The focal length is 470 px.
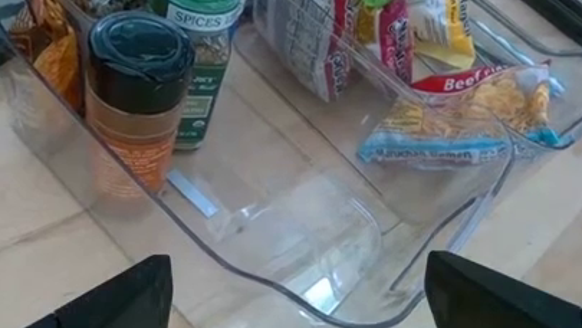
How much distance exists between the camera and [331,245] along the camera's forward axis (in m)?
0.301

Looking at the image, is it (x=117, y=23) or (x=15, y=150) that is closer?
(x=117, y=23)

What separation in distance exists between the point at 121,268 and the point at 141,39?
0.123 m

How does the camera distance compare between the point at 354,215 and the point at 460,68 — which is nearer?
the point at 354,215

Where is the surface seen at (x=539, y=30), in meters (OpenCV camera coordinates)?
(0.314, -0.168, 0.624)

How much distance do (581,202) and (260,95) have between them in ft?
0.978

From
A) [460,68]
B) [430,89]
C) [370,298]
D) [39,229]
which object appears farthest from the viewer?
[460,68]

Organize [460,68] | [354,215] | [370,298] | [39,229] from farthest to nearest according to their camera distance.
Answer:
[460,68]
[354,215]
[370,298]
[39,229]

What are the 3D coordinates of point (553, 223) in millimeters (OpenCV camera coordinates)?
(214, 49, 395)

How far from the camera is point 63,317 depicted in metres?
0.070

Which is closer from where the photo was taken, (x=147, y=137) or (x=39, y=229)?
(x=147, y=137)

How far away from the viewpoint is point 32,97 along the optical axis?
0.696 ft

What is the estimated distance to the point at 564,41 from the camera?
0.630m

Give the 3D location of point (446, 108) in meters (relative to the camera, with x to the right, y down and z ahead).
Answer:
(0.108, -0.038, 0.337)

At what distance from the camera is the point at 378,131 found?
357 mm

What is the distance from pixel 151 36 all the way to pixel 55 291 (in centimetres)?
13.5

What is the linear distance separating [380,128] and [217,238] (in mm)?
154

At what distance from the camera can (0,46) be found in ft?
0.693

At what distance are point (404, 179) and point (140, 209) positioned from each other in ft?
0.665

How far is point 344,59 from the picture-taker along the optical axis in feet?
1.107

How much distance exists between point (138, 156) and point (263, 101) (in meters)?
0.159

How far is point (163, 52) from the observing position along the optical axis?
0.629 feet

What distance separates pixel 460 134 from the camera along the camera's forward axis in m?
0.322
